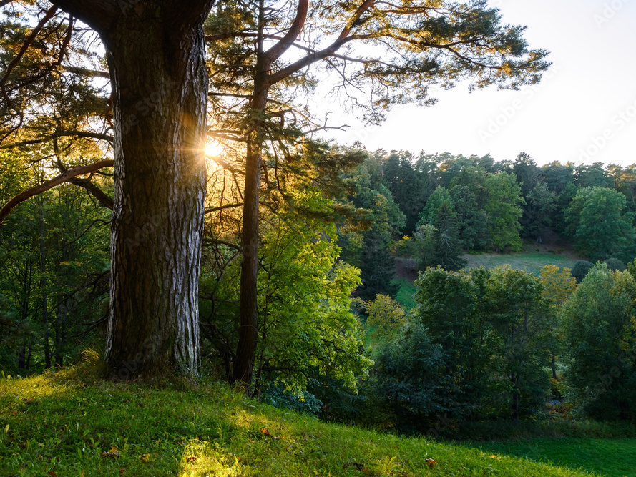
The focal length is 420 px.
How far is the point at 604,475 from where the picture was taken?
21.9 ft

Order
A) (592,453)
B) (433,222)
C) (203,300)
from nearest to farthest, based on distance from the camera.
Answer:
1. (203,300)
2. (592,453)
3. (433,222)

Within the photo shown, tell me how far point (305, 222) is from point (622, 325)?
2878 centimetres

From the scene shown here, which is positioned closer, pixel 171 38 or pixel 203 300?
pixel 171 38

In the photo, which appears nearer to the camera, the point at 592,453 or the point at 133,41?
the point at 133,41

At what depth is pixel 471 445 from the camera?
21462 millimetres

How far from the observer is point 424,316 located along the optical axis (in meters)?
27.0

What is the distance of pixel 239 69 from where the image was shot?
344 inches

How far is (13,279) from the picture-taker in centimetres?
1845

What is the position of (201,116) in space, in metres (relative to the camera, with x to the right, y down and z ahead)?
(-1.43, -1.49, 5.16)

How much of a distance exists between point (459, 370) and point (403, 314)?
9596 mm

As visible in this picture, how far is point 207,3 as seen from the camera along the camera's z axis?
4.50 metres

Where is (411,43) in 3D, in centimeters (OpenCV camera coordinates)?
(175, -368, 790)

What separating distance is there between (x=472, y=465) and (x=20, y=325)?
12.0 m

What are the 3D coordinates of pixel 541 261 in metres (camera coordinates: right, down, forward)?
(29.15, 2.99, 54.50)

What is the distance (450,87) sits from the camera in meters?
8.40

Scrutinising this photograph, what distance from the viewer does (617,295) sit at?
94.6 ft

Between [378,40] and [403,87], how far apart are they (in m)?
1.10

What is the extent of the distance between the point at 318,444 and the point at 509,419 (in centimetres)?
2594

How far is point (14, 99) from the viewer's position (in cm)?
688

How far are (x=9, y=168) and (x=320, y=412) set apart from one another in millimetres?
17120

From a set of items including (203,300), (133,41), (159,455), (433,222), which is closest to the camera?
(159,455)

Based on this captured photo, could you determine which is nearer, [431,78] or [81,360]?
[81,360]
